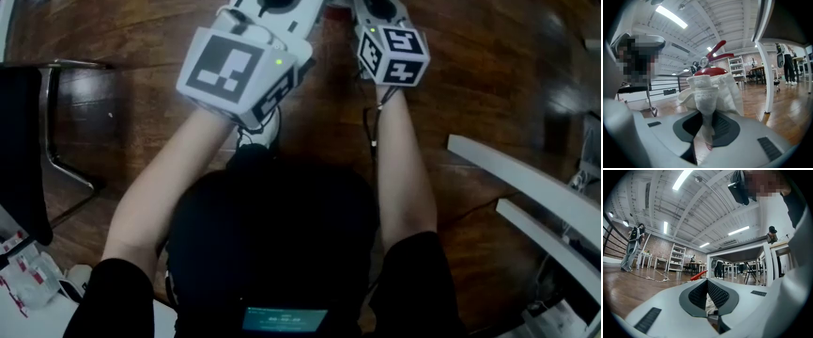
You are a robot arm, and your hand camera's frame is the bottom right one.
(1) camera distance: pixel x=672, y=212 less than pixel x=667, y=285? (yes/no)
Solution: no
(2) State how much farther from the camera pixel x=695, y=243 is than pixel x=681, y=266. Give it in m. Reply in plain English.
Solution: The distance from the camera to pixel x=695, y=243 exceeds that to pixel x=681, y=266 by 1.38 meters.
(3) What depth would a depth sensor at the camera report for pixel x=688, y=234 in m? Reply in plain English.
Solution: The scene depth at pixel x=688, y=234 is 3.61 meters.
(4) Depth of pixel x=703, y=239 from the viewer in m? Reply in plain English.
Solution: From the lens, pixel x=703, y=239 is about 4.65 meters away.
